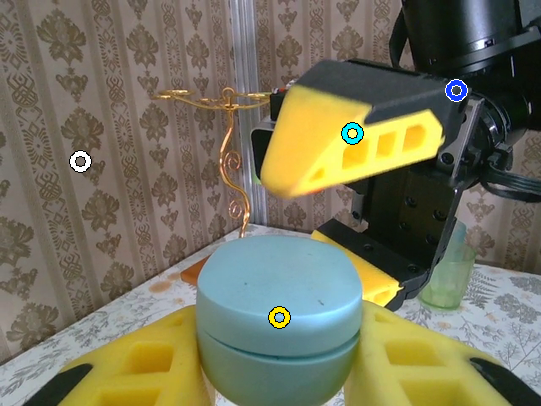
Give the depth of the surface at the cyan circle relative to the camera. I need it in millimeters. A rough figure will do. Somewhere near 100 mm.
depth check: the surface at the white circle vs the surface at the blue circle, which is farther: The surface at the white circle is deeper.
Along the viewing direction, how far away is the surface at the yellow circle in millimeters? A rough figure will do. The camera is 61 mm from the surface at the yellow circle.
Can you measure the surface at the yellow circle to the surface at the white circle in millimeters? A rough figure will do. I'd say 569 mm.
